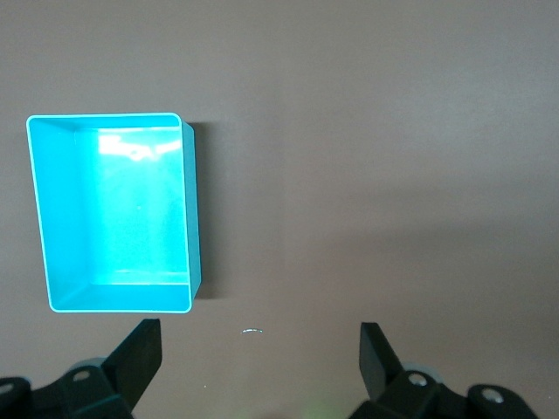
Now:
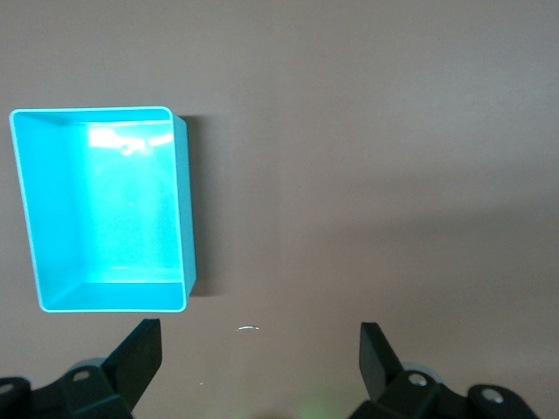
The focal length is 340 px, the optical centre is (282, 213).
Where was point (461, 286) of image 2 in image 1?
[462, 291]
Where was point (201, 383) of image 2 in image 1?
[205, 385]
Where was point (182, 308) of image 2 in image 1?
[188, 310]
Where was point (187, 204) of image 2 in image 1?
[193, 208]
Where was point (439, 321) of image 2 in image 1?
[440, 325]
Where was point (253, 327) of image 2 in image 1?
[257, 330]
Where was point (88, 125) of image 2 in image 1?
[99, 131]
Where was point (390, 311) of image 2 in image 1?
[392, 315]
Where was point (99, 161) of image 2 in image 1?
[109, 166]
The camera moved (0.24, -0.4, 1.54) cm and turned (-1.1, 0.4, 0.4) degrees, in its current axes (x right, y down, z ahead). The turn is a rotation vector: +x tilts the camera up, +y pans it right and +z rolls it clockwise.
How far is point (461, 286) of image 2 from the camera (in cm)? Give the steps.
Same point in image 1: (462, 291)
Lens distortion: small
Corrected for the turn = (462, 291) rotated by (1.1, -0.4, -0.4) degrees = (459, 283)
Disparity in y = 283 - 286 = -3 px, too small to triangulate
Estimated depth ≈ 63.9 cm
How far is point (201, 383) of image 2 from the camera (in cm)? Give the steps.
Same point in image 1: (205, 385)
Lens distortion: small
Corrected for the turn = (205, 385) rotated by (1.1, -0.4, -0.4) degrees = (204, 378)
Disparity in y = 378 - 383 = -5 px, too small to triangulate
Estimated depth ≈ 68.4 cm
